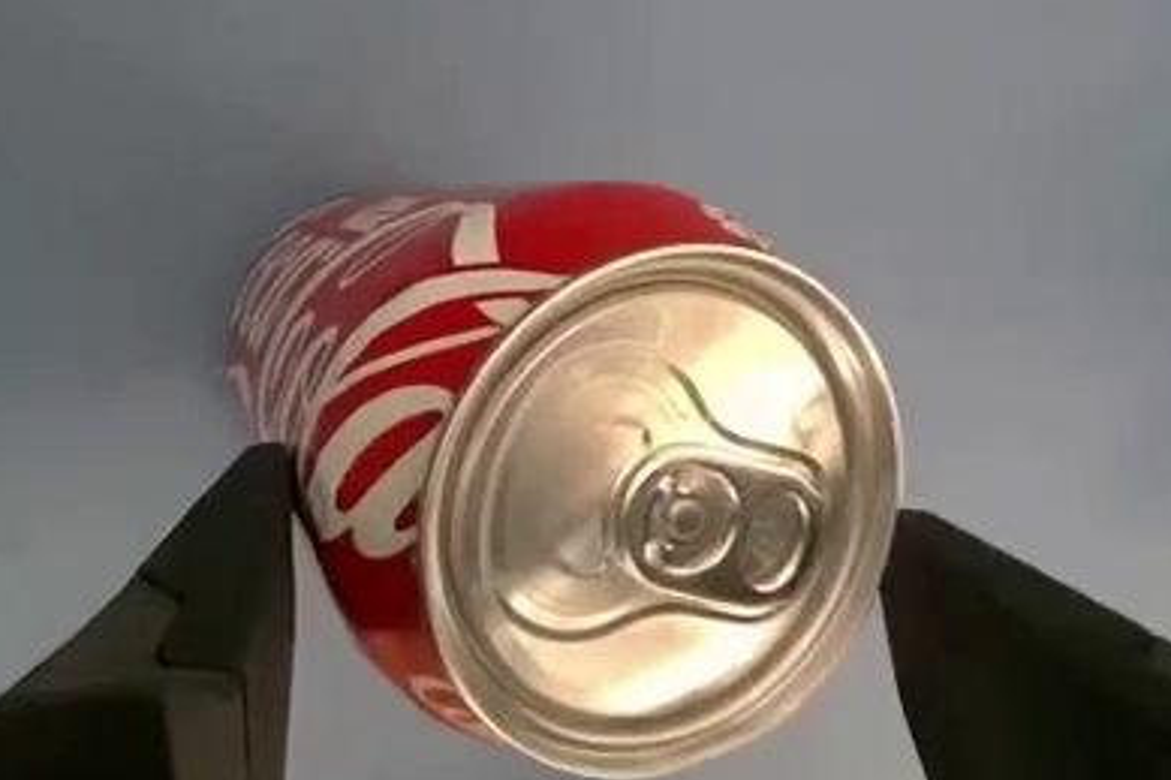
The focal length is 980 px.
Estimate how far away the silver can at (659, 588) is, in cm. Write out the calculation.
Real size ≈ 5.0 cm
Edge pixels: (659, 251), (659, 772)
Size in pixels = 772 − 251 = 521 px
Distance from the camera = focal length × real size / size in pixels = 980 × 5.0 / 521 = 9.4 cm
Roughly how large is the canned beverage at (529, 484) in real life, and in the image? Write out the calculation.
Real size ≈ 6.1 cm
Edge pixels: (303, 497), (898, 463)
Size in pixels = √((898 − 303)² + (497 − 463)²) = 596 px
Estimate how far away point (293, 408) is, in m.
0.116
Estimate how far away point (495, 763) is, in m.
0.234
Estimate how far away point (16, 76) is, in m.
0.163
